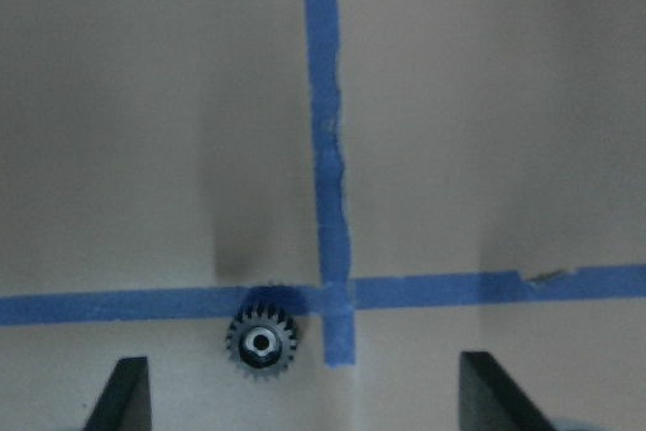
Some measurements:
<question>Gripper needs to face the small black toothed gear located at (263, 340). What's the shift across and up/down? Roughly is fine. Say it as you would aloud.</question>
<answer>left ten millimetres, up zero millimetres</answer>
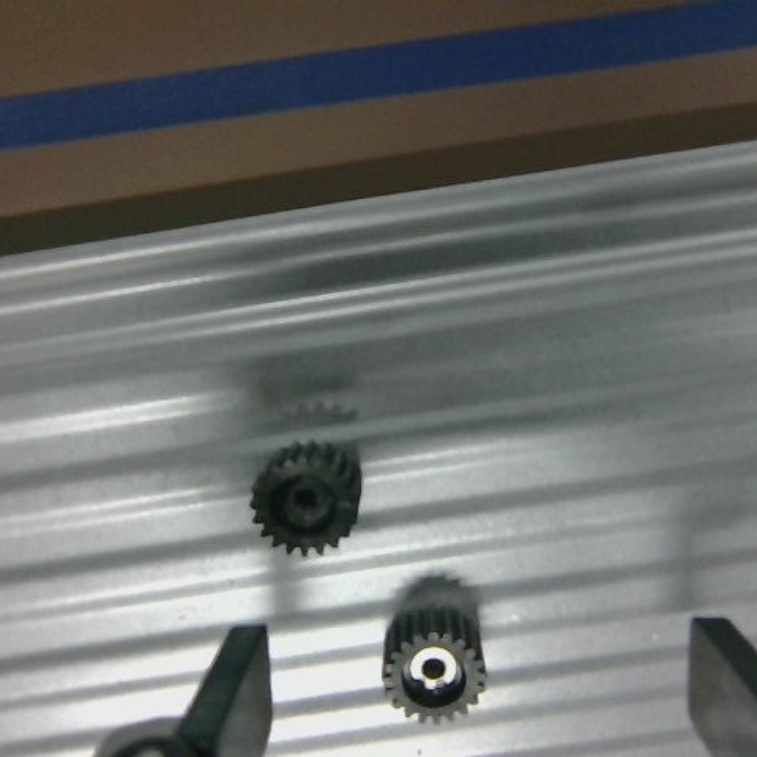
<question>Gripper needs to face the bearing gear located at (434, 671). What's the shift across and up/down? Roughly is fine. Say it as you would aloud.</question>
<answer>left nine millimetres, down two millimetres</answer>
